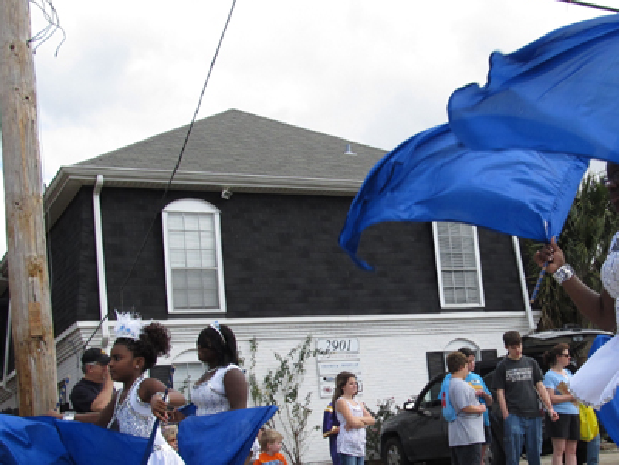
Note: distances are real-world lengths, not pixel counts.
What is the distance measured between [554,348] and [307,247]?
10537 millimetres

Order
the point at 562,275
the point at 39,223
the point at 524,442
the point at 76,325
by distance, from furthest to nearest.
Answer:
the point at 76,325 → the point at 524,442 → the point at 39,223 → the point at 562,275

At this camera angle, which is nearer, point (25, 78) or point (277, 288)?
point (25, 78)

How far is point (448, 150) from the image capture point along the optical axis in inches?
195

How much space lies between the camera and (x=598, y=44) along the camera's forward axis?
3697 mm

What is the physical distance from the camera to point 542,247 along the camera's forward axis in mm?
4302

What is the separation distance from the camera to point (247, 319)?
67.7 feet

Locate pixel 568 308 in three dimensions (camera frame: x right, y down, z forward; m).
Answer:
(7.01, 2.03, 24.70)

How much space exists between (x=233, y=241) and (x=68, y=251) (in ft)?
11.7

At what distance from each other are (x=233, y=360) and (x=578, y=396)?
3.21 m

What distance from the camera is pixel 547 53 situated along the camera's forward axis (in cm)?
377

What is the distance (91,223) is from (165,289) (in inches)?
79.2

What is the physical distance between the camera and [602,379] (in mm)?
3781

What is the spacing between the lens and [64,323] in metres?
21.2

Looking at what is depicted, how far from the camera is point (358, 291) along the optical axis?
21827 millimetres

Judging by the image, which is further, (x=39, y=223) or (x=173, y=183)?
(x=173, y=183)

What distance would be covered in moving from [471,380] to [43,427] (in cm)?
649

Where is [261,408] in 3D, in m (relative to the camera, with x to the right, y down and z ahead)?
(-0.29, 1.06, 5.66)

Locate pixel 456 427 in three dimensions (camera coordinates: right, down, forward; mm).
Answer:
(1612, 2149, 10123)

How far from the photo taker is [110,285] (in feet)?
65.5

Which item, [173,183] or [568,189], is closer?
[568,189]

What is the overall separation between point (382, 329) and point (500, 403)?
36.9ft

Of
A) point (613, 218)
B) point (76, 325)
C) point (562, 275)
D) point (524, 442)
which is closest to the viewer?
point (562, 275)
